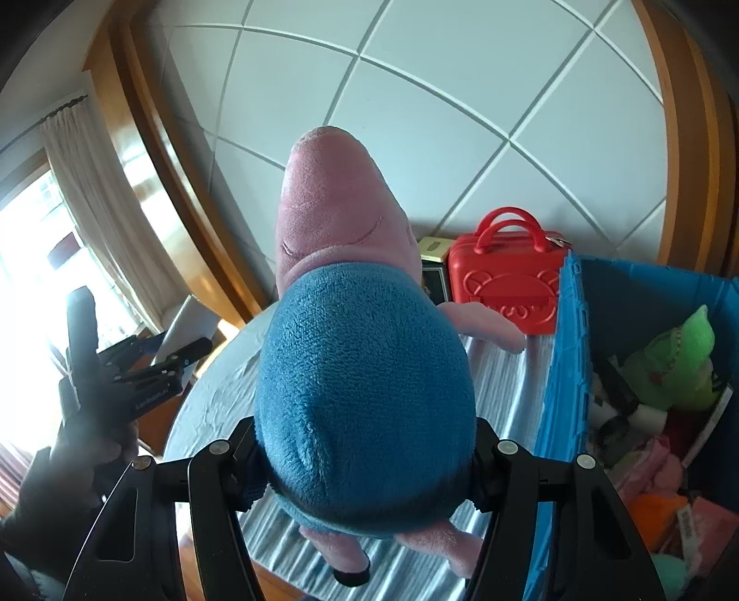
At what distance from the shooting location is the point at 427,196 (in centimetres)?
67.4

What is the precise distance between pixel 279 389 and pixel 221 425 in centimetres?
79.8

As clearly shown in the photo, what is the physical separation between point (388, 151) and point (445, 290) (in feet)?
1.233

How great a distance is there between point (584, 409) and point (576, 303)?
0.156m

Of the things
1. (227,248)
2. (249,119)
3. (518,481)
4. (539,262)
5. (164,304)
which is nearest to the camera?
(518,481)

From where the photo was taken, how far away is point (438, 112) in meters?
0.523

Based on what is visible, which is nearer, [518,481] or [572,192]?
[518,481]

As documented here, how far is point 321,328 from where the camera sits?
8.0 centimetres

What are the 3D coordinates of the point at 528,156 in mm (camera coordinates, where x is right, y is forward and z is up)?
(402, 538, 386)

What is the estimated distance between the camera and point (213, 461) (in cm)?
6.8

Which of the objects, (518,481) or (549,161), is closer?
(518,481)

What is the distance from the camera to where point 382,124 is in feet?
1.871

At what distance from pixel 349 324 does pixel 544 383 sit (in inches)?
24.17

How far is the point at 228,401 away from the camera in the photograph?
771mm

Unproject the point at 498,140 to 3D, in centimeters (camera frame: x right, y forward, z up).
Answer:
(31.8, 53.3, 41.4)

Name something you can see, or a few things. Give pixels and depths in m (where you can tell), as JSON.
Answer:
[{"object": "blue crate", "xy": [565, 351]}, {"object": "green plush", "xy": [679, 365]}, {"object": "pink pig plush", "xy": [364, 379], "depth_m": 0.073}]

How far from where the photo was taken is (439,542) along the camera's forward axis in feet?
0.245

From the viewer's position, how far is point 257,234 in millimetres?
837
